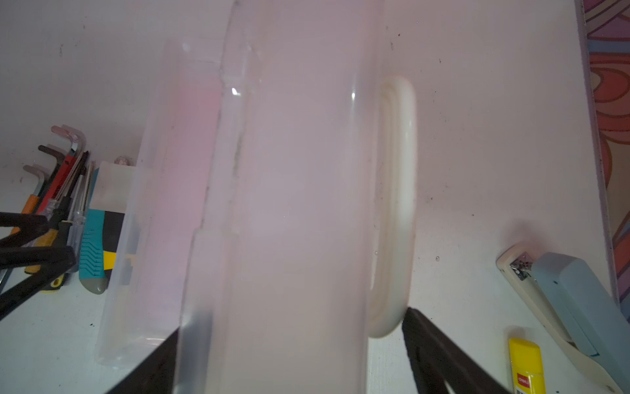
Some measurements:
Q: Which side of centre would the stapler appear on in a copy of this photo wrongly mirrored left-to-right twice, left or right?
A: right
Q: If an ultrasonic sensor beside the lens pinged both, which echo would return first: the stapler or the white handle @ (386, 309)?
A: the white handle
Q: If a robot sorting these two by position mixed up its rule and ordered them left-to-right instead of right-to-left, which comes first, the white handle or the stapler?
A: the white handle
